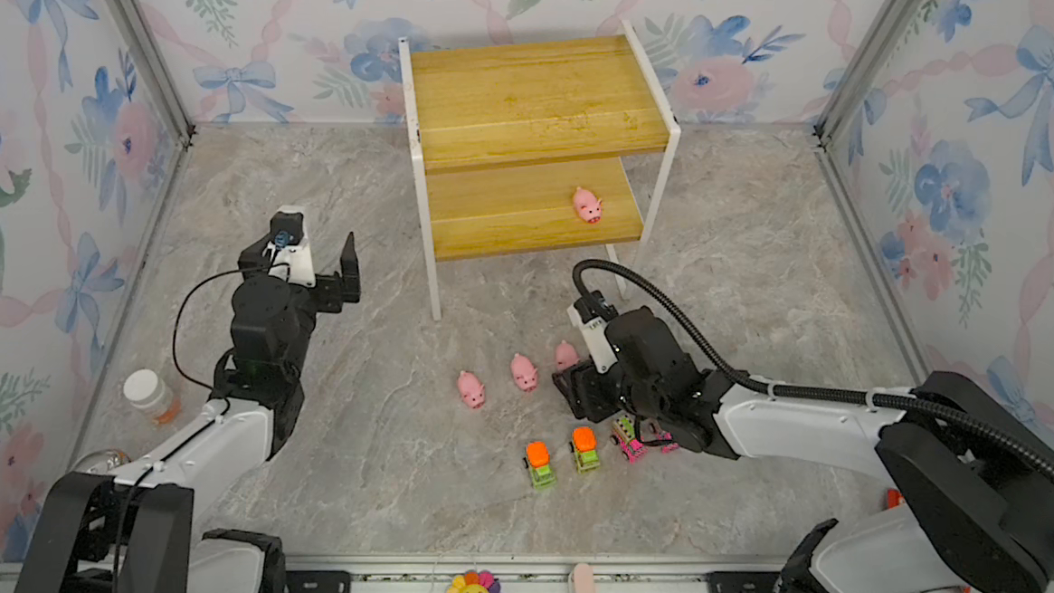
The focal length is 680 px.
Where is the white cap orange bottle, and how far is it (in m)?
(145, 390), 0.835 m
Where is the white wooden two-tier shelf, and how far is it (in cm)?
(541, 148), 74.9 cm
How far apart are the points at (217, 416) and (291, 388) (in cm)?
9.2
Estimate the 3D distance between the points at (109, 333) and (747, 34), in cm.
111.8
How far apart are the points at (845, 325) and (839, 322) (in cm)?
1.0
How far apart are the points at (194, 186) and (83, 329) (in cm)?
29.3
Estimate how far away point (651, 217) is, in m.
0.843
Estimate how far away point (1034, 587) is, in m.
0.424
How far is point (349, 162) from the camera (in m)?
1.175
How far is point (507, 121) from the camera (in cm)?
77.1
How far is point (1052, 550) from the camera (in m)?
0.437
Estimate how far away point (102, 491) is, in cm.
46.5
